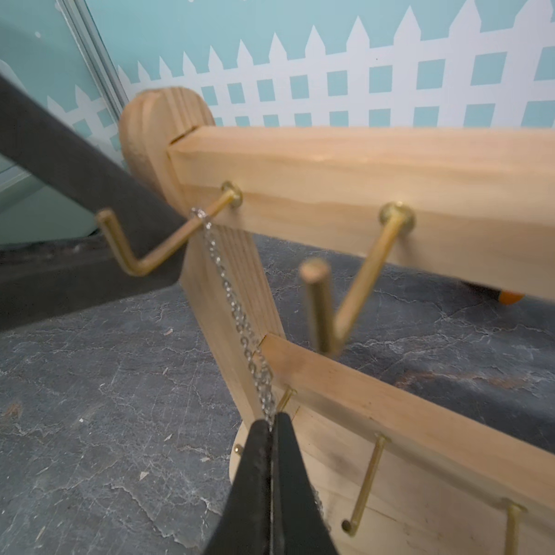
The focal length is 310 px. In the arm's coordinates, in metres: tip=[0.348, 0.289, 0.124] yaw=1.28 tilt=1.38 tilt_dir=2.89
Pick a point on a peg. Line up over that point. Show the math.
Peg: pixel (177, 240)
Going straight down, the gripper lands at: (317, 552)
Gap right in the picture ~ -0.010 m
Gap up in the picture ~ 0.021 m
Picture right, in the arm's axes = (cos(yaw), sin(yaw)) = (cos(1.28), sin(1.28)) = (0.287, 0.958)
Picture up, in the arm's axes = (-sin(yaw), cos(yaw)) = (-0.958, 0.287)
Move = gap right * picture right + gap up * picture up = -0.010 * (0.287, 0.958) + 0.021 * (-0.958, 0.287) = (-0.023, -0.004) m
New position = tip + move = (0.348, 0.289) + (-0.023, -0.004) = (0.325, 0.285) m
Length of the move = sqrt((-0.023)**2 + (-0.004)**2) = 0.023 m
Lined up before the move (within 0.02 m)? 0.023 >= 0.02, so no
